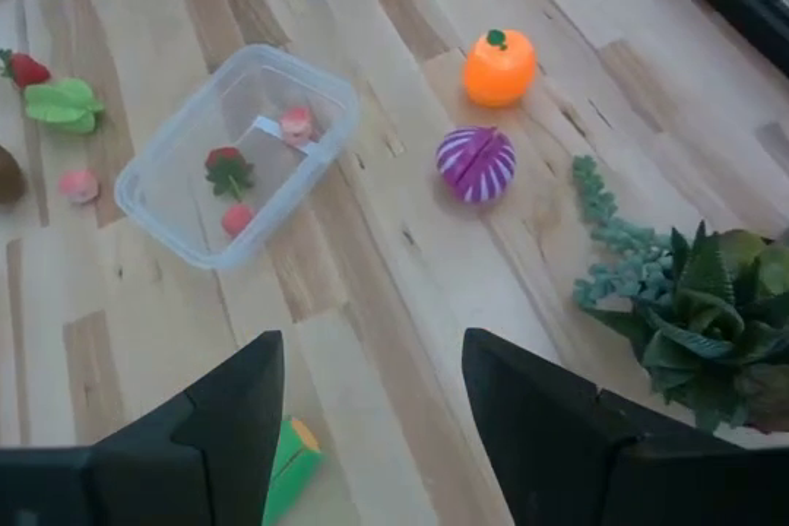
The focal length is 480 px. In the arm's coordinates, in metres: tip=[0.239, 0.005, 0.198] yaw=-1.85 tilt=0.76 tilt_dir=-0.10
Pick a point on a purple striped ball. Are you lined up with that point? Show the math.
Purple striped ball: at (475, 151)
Spot straight below the gripper: (403, 419)
Error right in the picture ≈ 0.058 m
Error up in the picture ≈ 0.167 m
Picture right, in the arm's axes = (cos(yaw), sin(yaw)) = (cos(-1.85), sin(-1.85)) = (-0.276, -0.961)
Picture up, in the arm's axes = (-sin(yaw), cos(yaw)) = (0.961, -0.276)
Move = error right · picture right + error up · picture up = 0.058 · (-0.276, -0.961) + 0.167 · (0.961, -0.276) = (0.144, -0.102) m
Target = tip + move = (0.239, 0.005) + (0.144, -0.102) = (0.383, -0.097) m
Length of the move = √(0.144² + (-0.102)²) = 0.176 m
Lined up (within 0.02 m)? 0.176 ≥ 0.02, so no
